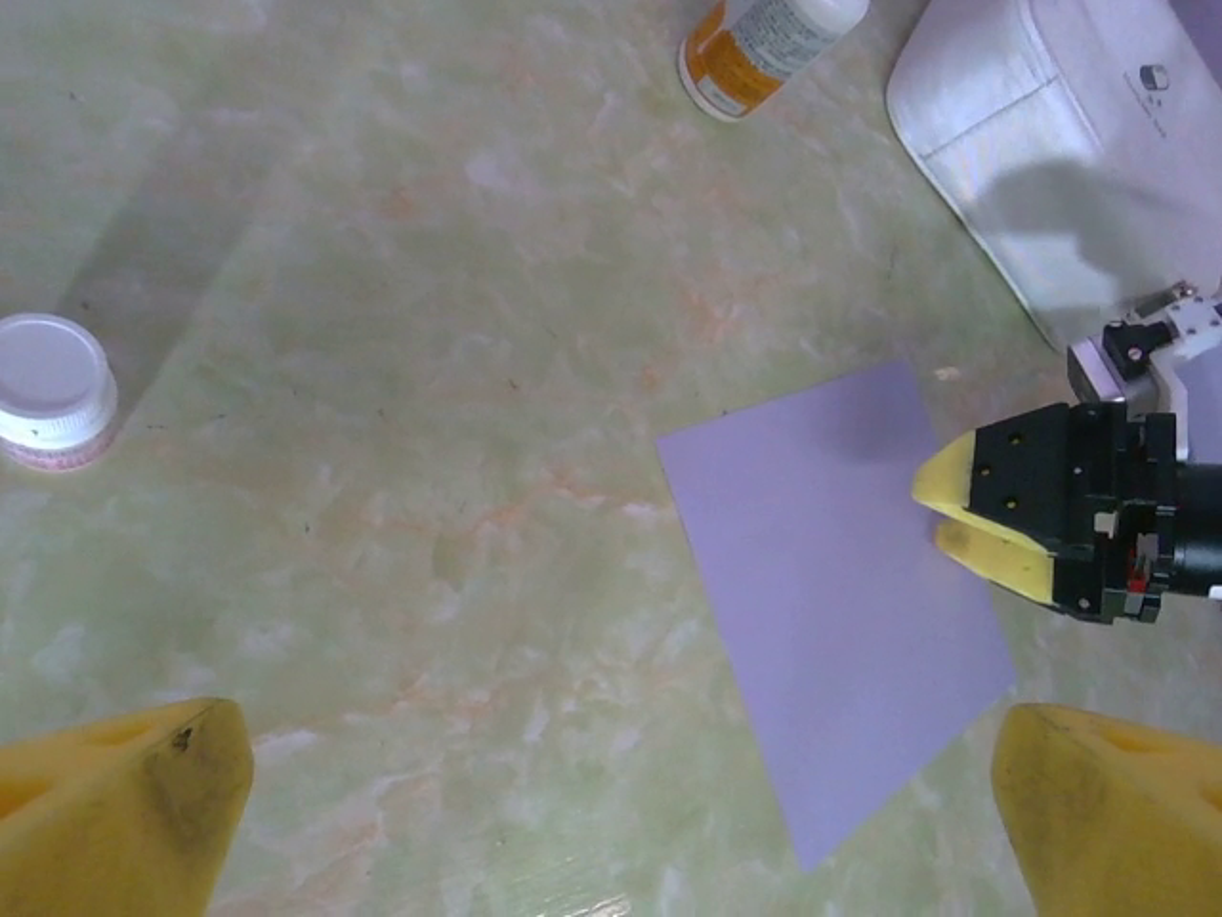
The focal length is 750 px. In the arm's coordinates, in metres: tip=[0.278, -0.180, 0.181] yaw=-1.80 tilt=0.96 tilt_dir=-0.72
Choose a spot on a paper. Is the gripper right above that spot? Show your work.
Paper: pixel (867, 650)
Going straight down, the gripper lands at: (318, 685)
Gap right in the image ~ 0.257 m
Gap up in the image ~ 0.020 m
Image right, in the arm's axes = (cos(yaw), sin(yaw)) = (cos(-1.80), sin(-1.80)) = (-0.227, -0.974)
Image up, in the arm's axes = (-sin(yaw), cos(yaw)) = (0.974, -0.227)
Move = gap right * image right + gap up * image up = 0.257 * (-0.227, -0.974) + 0.020 * (0.974, -0.227) = (-0.039, -0.255) m
Goal = tip + move = (0.278, -0.180) + (-0.039, -0.255) = (0.239, -0.435) m
Length of the move = sqrt((-0.039)**2 + (-0.255)**2) = 0.258 m
Lined up (within 0.02 m)? 0.258 >= 0.02, so no
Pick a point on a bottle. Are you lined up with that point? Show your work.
Bottle: pixel (749, 46)
Going straight down, the gripper lands at: (318, 685)
Gap right in the image ~ 0.145 m
Gap up in the image ~ 0.285 m
Image right, in the arm's axes = (cos(yaw), sin(yaw)) = (cos(-1.80), sin(-1.80)) = (-0.227, -0.974)
Image up, in the arm's axes = (-sin(yaw), cos(yaw)) = (0.974, -0.227)
Move = gap right * image right + gap up * image up = 0.145 * (-0.227, -0.974) + 0.285 * (0.974, -0.227) = (0.245, -0.206) m
Goal = tip + move = (0.278, -0.180) + (0.245, -0.206) = (0.523, -0.386) m
Length of the move = sqrt(0.245**2 + (-0.206)**2) = 0.320 m
Lined up (within 0.02 m)? 0.320 >= 0.02, so no
